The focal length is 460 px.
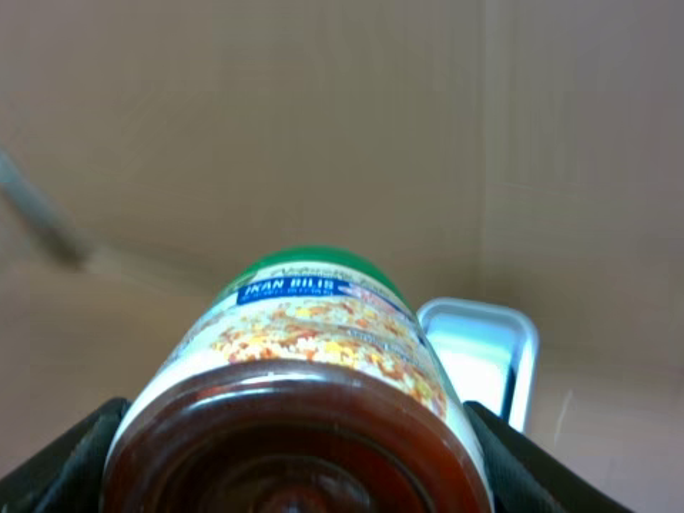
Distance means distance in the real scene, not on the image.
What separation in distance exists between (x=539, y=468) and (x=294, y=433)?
1.38 inches

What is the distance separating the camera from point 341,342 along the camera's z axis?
7.3cm

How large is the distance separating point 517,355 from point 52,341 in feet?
1.80

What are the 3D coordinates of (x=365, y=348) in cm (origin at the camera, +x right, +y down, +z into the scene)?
(0.4, 1.5, 7.4)

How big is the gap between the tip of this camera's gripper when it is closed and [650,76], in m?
0.24

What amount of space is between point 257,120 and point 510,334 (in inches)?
9.63

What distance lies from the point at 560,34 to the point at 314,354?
23.1cm

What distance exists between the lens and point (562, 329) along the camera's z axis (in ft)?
1.20

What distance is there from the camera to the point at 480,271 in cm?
35.9

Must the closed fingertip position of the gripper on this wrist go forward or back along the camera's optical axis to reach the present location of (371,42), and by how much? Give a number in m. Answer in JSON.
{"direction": "forward", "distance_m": 0.174}

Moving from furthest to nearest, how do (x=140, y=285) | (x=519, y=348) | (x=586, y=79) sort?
(x=140, y=285)
(x=519, y=348)
(x=586, y=79)

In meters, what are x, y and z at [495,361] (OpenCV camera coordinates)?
(0.107, 0.074, 0.336)

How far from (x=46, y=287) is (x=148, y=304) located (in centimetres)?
20.9

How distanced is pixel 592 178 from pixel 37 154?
1.810 feet

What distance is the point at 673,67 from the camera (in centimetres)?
22.6

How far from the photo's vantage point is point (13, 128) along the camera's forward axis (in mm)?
487

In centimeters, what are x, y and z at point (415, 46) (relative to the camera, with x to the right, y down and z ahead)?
(4.0, -11.7, 26.1)

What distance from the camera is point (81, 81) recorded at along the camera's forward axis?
38.9 cm

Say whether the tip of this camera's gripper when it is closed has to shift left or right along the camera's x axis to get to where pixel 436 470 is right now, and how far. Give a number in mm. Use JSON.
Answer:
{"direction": "right", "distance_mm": 23}

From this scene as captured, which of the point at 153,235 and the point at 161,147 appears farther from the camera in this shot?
the point at 153,235

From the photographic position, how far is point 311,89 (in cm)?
30.5

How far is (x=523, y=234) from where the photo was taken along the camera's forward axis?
1.052 ft

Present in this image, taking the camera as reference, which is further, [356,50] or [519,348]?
[519,348]

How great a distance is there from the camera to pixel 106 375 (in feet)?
1.66

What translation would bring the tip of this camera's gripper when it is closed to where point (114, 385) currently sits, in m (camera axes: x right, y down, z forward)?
(-0.244, 0.109, 0.398)

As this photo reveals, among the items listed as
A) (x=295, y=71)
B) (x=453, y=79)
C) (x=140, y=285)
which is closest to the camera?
(x=453, y=79)

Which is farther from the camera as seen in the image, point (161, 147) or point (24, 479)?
point (161, 147)
